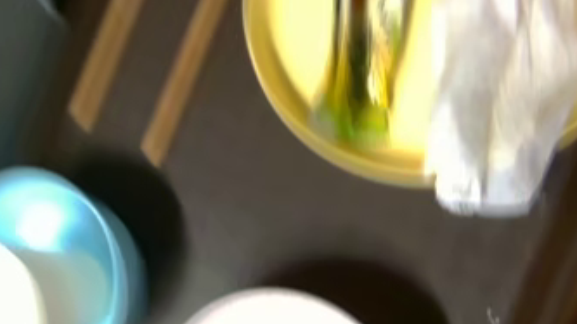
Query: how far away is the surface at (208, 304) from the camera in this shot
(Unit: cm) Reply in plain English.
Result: The z-distance from the camera to the surface at (208, 304) is 31.4 cm.
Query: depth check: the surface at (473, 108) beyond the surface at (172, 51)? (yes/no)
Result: No
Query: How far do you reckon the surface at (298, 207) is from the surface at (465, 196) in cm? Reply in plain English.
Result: The Euclidean distance from the surface at (298, 207) to the surface at (465, 196) measures 8.8 cm.
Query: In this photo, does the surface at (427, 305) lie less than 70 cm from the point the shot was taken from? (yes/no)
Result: Yes
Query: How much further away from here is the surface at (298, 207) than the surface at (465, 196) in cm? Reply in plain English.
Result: The surface at (298, 207) sits deeper in the scene than the surface at (465, 196), by 5.2 cm.
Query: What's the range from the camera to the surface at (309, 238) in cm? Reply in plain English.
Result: The depth of the surface at (309, 238) is 30.5 cm.
